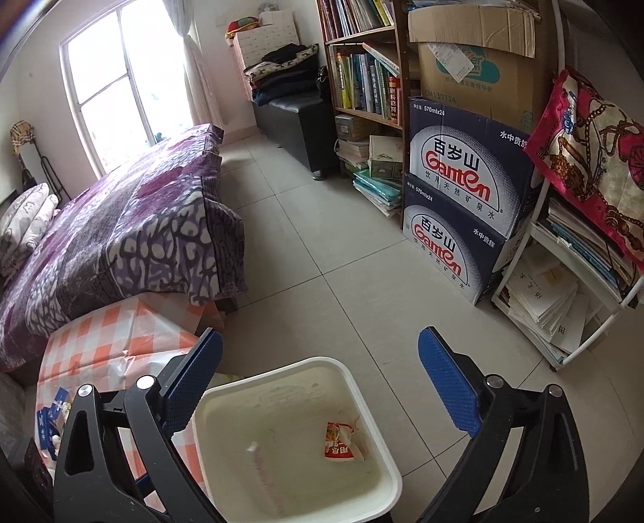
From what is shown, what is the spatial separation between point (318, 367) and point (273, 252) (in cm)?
61.4

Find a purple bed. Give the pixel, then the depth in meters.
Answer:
(121, 225), 0.492 meters

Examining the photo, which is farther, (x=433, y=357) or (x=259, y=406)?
(x=259, y=406)

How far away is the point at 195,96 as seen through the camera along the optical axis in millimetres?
1614

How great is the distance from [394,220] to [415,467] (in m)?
0.793

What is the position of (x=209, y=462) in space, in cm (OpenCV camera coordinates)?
(-14.3, 25.3, 21.4)

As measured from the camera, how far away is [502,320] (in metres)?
0.540

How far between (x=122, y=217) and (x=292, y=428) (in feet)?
2.298

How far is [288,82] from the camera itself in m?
1.315

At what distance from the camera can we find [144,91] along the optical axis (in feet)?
4.786

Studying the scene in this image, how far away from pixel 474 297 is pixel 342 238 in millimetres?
480

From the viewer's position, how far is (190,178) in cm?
60.4

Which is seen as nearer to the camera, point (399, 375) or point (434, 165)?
point (399, 375)

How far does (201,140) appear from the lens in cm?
96.9

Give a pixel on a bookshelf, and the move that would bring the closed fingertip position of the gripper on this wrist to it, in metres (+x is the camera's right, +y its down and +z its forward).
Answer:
(362, 81), offset (0.149, -0.708, 0.599)

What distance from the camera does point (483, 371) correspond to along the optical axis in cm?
46.3

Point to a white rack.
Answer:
(564, 306)

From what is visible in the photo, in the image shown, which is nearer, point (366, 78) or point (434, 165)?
point (434, 165)

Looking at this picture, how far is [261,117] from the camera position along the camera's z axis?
5.564 feet

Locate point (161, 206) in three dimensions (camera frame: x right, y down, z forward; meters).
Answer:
(-0.390, -0.137, 0.502)
